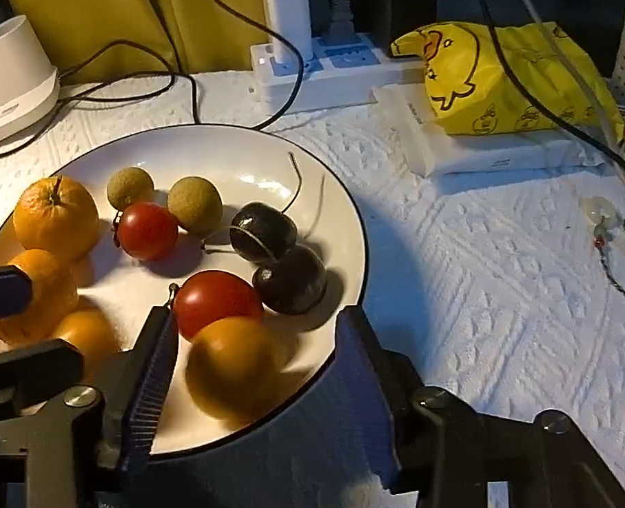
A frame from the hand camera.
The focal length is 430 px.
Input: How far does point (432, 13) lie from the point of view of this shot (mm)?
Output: 247
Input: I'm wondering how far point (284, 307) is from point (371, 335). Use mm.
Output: 57
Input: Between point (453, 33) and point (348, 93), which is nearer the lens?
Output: point (453, 33)
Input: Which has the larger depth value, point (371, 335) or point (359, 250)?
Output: point (359, 250)
